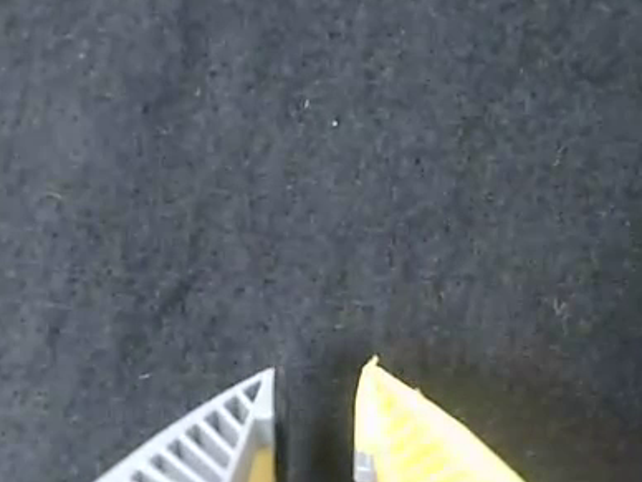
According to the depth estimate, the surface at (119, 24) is 5.7 inches from the camera.
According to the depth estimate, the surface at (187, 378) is 5.3 inches from the camera.
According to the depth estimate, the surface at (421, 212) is 5.4 inches from the camera.
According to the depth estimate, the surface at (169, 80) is 5.6 inches from the camera.
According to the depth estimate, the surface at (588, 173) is 5.4 inches from the camera.
